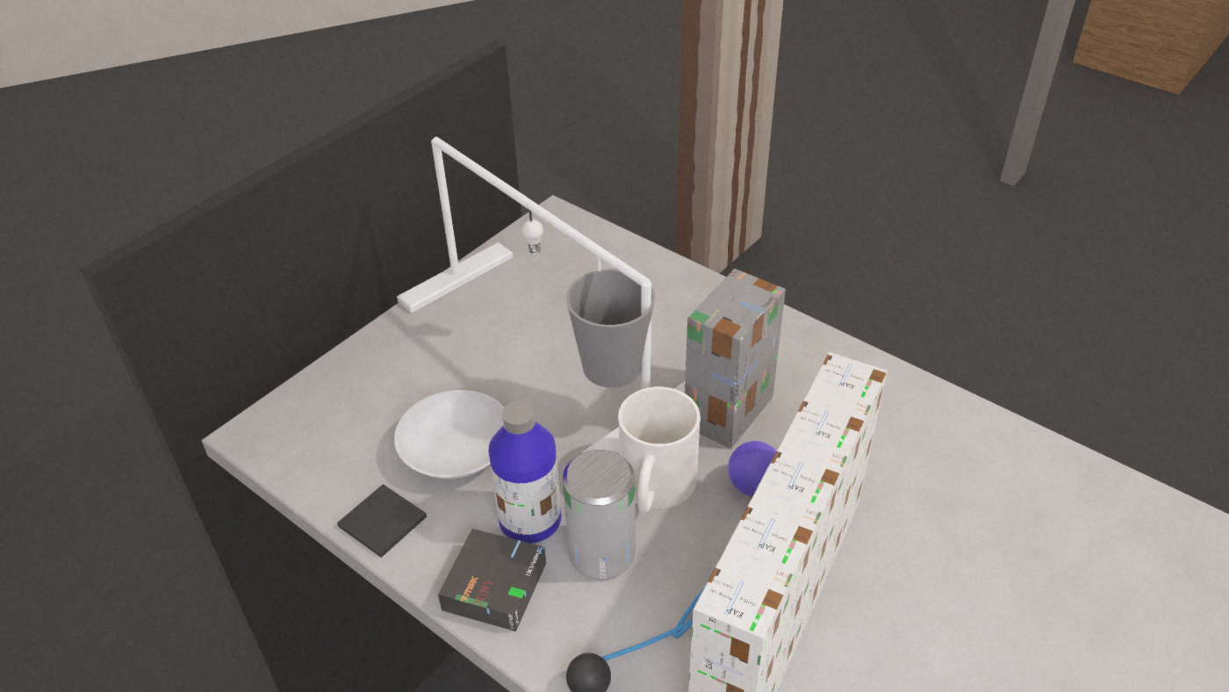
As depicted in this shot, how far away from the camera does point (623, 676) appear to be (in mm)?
968

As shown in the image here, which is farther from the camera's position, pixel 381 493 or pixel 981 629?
pixel 381 493

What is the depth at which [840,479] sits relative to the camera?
90.1 centimetres

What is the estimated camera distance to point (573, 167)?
3.210 m

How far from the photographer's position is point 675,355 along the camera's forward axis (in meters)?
1.272

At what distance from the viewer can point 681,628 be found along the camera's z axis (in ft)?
3.278

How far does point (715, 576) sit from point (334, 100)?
3.042 meters

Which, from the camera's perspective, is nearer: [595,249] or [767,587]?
[767,587]

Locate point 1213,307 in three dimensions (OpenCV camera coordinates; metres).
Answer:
(1.504, -0.096, 2.701)

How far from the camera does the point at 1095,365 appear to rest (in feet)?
8.393

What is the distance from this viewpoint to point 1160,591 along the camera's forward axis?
3.357 feet

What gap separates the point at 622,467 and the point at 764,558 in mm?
203

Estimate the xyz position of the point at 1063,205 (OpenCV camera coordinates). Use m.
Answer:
(1.263, -0.396, 3.028)

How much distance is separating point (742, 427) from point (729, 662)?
384 mm

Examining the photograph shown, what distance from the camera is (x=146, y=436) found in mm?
2446

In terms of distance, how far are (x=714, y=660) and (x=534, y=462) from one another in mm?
269

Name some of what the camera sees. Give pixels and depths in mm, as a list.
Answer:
- ball (750, 465): 1080 mm
- bulb (533, 235): 1158 mm
